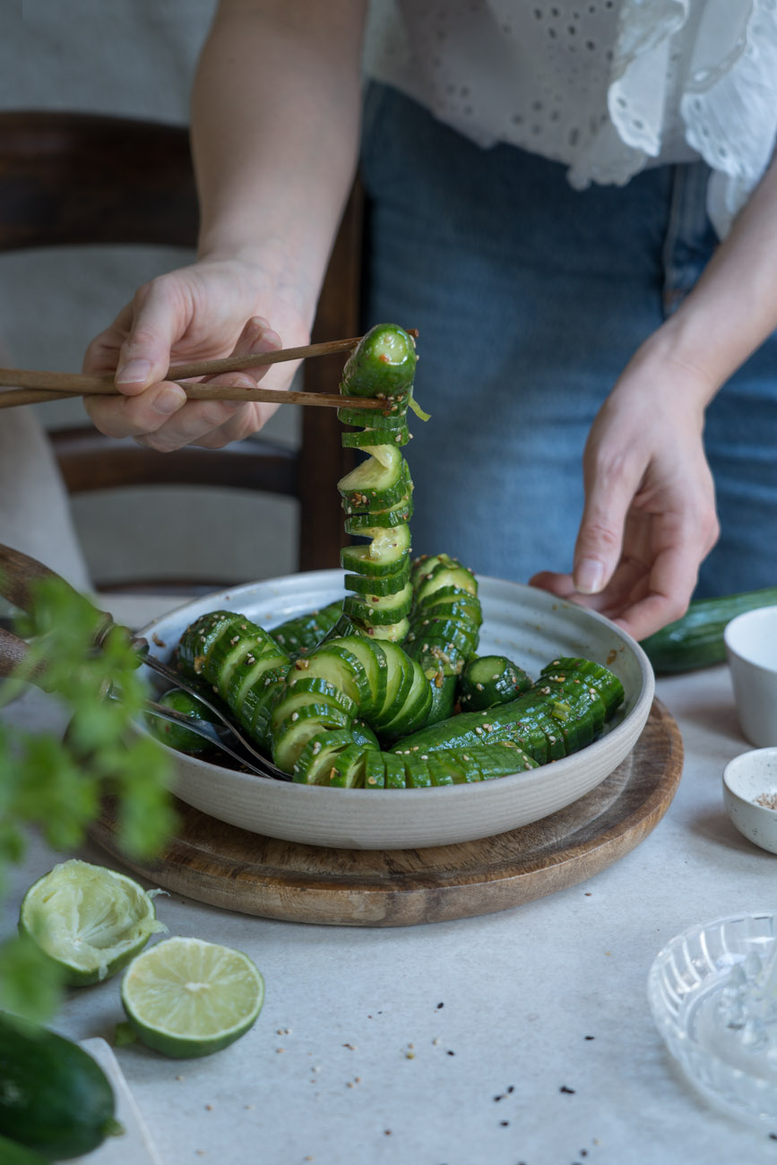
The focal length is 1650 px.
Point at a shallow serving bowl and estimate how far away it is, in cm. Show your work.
Position in the image: (419, 807)
Endpoints: (178, 758), (650, 699)
Size in the image = √((650 − 178)² + (758 − 699)²) = 476 px
True size ≈ 21.2 cm
Depth = focal length × true size ÷ size in the image = 1650 × 21.2 ÷ 476 = 73.5 cm
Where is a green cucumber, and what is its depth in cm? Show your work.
Position in the image: (531, 714)
Endpoints: (393, 749), (622, 688)
Size in the image = √((622 − 393)² + (749 − 688)²) = 237 px
True size ≈ 11.4 cm
Depth = focal length × true size ÷ size in the image = 1650 × 11.4 ÷ 237 = 79.4 cm
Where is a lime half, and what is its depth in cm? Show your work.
Position in the image: (88, 919)
Endpoints: (22, 904), (164, 930)
Size in the image = √((164 − 22)² + (930 − 904)²) = 144 px
True size ≈ 6.1 cm
Depth = focal length × true size ÷ size in the image = 1650 × 6.1 ÷ 144 = 69.9 cm
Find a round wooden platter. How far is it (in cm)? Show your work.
Position in the image: (417, 873)
Endpoints: (124, 863), (664, 812)
Size in the image = √((664 − 124)² + (863 − 812)²) = 542 px
True size ≈ 24.5 cm
Depth = focal length × true size ÷ size in the image = 1650 × 24.5 ÷ 542 = 74.6 cm
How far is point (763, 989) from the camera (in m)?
0.665
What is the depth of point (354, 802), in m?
0.709
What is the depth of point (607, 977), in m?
0.707
